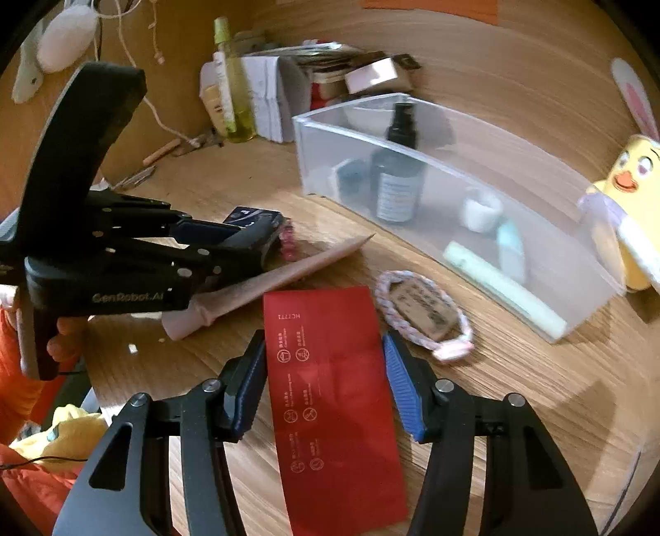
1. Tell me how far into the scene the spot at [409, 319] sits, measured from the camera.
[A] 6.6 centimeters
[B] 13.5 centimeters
B
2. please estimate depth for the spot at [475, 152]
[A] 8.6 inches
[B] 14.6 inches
A
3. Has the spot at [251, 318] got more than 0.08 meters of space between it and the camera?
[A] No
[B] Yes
B
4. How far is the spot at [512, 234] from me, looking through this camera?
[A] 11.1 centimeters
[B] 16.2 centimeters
A
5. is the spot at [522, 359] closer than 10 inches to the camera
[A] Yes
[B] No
A
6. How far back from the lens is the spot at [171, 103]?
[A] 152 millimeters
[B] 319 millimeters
B
